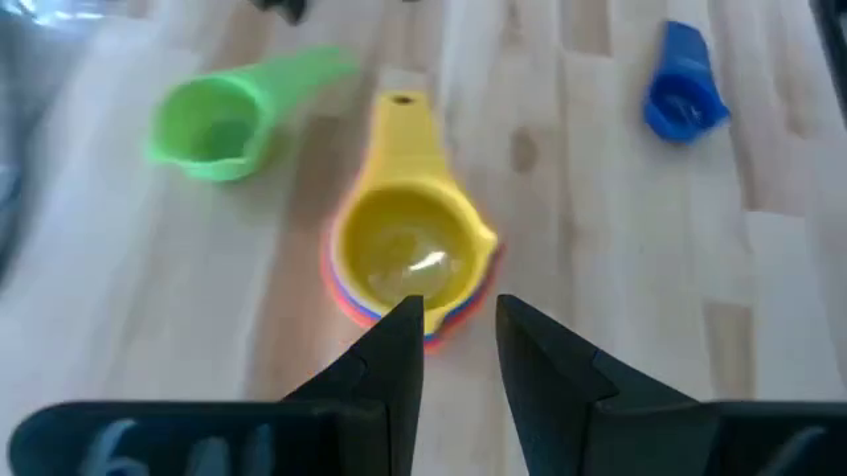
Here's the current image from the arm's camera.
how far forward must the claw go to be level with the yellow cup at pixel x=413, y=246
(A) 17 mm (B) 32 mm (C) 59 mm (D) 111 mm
(D) 111 mm
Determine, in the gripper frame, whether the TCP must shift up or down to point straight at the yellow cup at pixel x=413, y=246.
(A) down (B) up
(A) down
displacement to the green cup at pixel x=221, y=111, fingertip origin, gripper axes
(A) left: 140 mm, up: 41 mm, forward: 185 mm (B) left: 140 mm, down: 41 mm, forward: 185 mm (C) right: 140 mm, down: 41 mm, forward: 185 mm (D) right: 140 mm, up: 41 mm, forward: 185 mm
(A) left: 140 mm, up: 41 mm, forward: 185 mm
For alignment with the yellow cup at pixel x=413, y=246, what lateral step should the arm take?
left: 17 mm
